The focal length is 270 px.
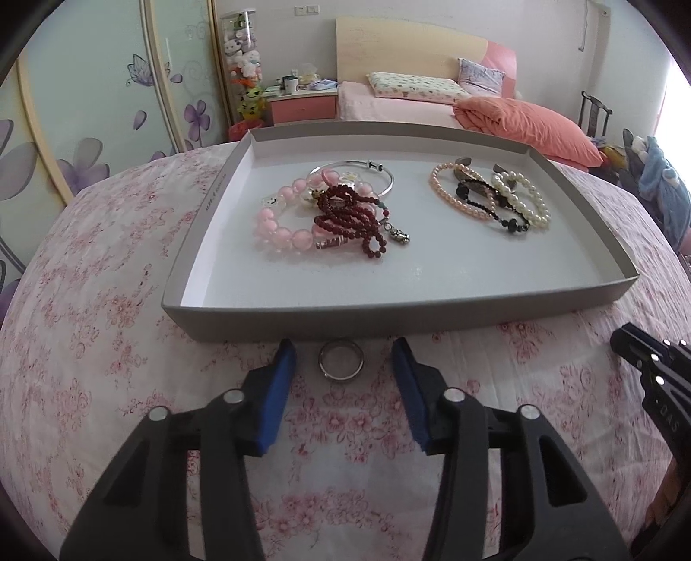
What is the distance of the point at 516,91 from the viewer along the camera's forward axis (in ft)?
4.902

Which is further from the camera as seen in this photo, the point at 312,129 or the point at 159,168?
the point at 159,168

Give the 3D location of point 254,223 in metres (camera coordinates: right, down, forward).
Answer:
(-0.066, -0.043, 0.183)

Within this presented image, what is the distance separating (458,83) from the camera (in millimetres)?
1454

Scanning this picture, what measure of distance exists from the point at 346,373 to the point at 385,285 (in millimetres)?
56

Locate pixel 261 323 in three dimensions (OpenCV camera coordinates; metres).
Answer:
(-0.036, 0.018, 0.109)

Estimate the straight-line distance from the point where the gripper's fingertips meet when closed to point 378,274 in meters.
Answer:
0.050

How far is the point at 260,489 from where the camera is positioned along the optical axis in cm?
8.5

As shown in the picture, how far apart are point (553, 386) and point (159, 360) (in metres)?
0.227

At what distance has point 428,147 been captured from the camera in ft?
0.798

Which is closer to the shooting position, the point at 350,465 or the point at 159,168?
the point at 350,465

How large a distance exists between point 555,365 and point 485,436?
10.5 centimetres

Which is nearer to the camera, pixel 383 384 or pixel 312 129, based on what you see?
pixel 383 384

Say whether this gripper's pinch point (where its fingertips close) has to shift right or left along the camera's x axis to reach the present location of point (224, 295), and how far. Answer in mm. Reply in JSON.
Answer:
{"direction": "left", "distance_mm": 70}

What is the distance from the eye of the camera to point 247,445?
0.201 ft

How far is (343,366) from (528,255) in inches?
6.24

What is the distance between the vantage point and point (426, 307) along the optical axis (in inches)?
4.13

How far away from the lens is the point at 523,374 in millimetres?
115

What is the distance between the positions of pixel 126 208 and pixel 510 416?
1.186 feet

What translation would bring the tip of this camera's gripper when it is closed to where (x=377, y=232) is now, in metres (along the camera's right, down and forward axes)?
(0.020, -0.065, 0.029)

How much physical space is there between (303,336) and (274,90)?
6.448 feet

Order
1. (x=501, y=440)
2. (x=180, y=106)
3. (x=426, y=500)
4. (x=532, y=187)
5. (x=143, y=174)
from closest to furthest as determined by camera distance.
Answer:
(x=501, y=440) → (x=426, y=500) → (x=532, y=187) → (x=143, y=174) → (x=180, y=106)

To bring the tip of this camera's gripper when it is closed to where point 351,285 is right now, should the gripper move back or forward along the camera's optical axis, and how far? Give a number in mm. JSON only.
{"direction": "forward", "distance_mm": 20}

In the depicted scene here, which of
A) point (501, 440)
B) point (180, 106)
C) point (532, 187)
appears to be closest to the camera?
point (501, 440)

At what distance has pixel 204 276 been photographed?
0.146 m

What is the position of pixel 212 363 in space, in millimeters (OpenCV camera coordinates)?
(-69, 43, 122)

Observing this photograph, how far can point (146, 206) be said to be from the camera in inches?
8.37
